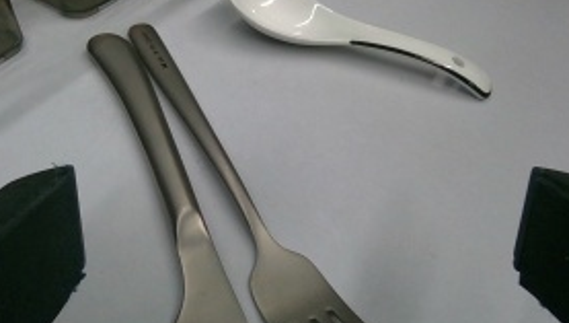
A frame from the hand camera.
1. Is the spot at pixel (454, 42) more in the foreground than the spot at pixel (506, 305)? Answer yes or no.
No.
2. Depth-wise, the spot at pixel (487, 134) or the spot at pixel (366, 15): which comes first?
The spot at pixel (487, 134).
3. Tell me the distance from the viewpoint to the spot at pixel (378, 3). Answer in m.
0.253 m.
